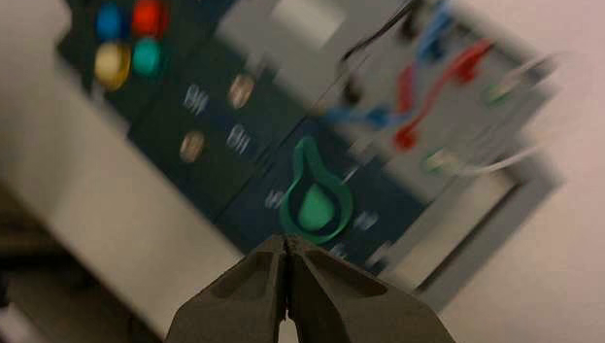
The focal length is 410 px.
The surface at x=577, y=275 is at a depth of 0.317 meters.
Measured from the camera, the surface at x=478, y=52 is 0.271 meters away.
Measured from the camera, the closer of the surface at x=179, y=138 and the dial located at x=318, y=201 is the dial located at x=318, y=201.
In camera coordinates, the surface at x=538, y=84 has a depth of 0.267 meters.
The distance separating the dial located at x=318, y=201 and the surface at x=60, y=102 is roughly 0.311 meters.
The depth offset of the surface at x=60, y=102 relative to the surface at x=585, y=329 is 0.093 meters.
The distance from the camera to the surface at x=354, y=52 comes out to 0.285 meters.
The surface at x=585, y=329 and the surface at x=478, y=52 are 0.212 meters apart.
